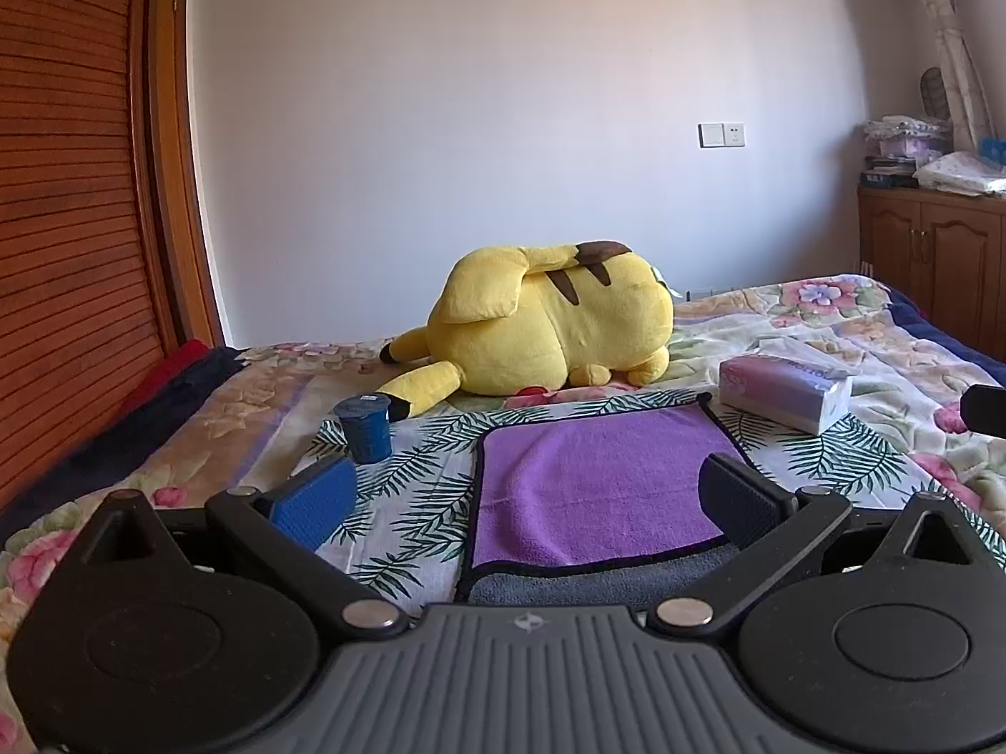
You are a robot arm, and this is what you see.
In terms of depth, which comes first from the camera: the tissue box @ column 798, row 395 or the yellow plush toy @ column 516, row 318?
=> The tissue box.
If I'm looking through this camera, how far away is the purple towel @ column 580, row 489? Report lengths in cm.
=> 49.1 centimeters.
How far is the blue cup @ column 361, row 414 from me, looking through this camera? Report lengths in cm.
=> 56.3 centimeters.
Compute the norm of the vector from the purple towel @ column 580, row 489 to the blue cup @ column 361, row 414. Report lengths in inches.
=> 9.9 inches.
